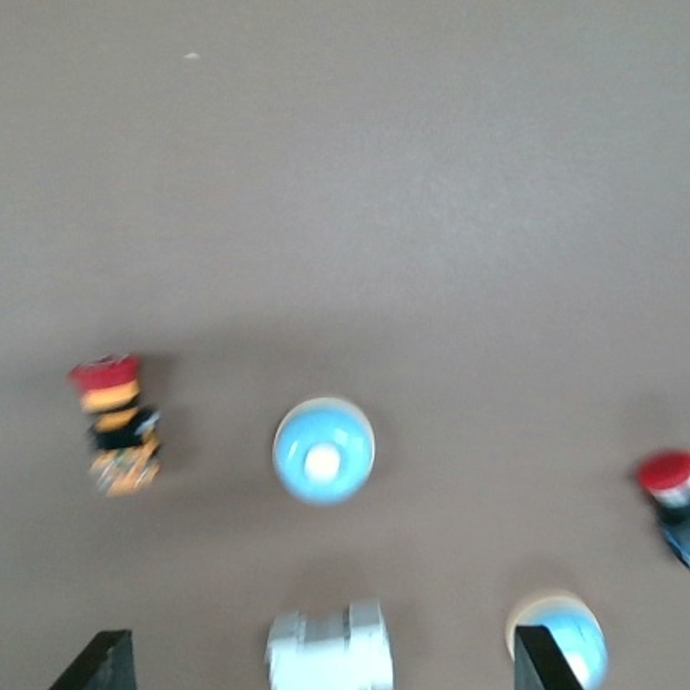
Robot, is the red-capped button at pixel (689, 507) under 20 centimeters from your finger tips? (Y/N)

N

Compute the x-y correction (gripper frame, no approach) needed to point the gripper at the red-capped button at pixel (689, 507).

21.8 centimeters right and 3.4 centimeters down

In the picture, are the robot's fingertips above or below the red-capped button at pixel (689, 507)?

below

